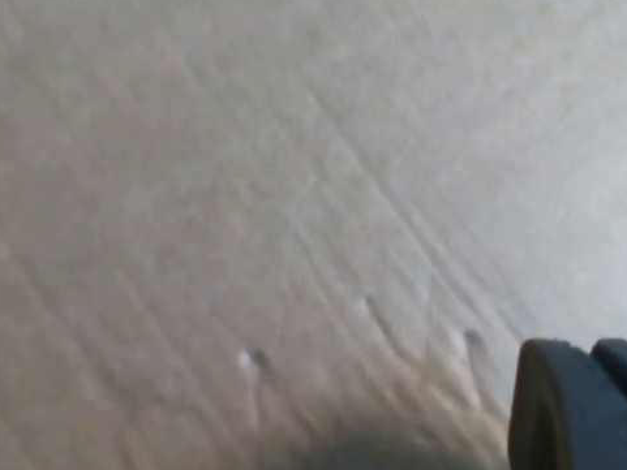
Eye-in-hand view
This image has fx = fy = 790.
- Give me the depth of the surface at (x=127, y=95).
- Around 11 cm.
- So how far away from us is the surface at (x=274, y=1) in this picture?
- I'd estimate 12 cm.
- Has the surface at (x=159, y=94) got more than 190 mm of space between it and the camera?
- no
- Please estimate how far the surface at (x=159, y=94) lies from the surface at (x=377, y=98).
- Roughly 3 cm in a straight line.
